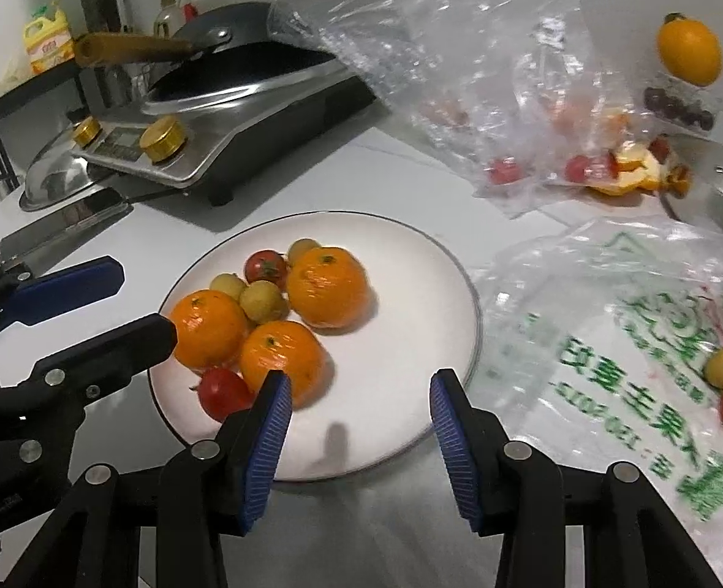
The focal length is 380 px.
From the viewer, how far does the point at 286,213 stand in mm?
314

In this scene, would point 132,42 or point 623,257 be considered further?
point 132,42

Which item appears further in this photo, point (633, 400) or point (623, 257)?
point (623, 257)

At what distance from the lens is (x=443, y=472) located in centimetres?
15.3

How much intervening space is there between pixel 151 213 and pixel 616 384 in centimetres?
41.9

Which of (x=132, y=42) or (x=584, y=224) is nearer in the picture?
(x=584, y=224)

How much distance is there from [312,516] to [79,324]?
0.774 ft

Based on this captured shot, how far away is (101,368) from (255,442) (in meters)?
0.056

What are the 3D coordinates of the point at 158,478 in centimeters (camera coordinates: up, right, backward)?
(-4.3, -4.7, -7.0)

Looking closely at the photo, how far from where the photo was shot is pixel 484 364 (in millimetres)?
187

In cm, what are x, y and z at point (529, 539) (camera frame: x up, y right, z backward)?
(-4.4, 3.0, -5.2)

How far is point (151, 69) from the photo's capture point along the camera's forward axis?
0.439 meters

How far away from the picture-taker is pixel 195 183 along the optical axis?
25.3 centimetres

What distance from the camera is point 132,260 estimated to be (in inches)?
11.40

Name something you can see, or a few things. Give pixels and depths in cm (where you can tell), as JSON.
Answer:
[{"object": "white plate", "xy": [415, 307], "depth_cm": 21.4}, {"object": "crumpled clear bag", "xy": [488, 31]}, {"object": "printed plastic bag", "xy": [641, 368], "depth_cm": 17.8}, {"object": "wok", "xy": [228, 68], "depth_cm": 36.0}]

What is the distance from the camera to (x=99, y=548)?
0.044 m

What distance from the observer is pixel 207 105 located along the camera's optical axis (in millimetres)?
325

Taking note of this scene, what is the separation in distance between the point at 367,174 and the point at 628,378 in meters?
0.282
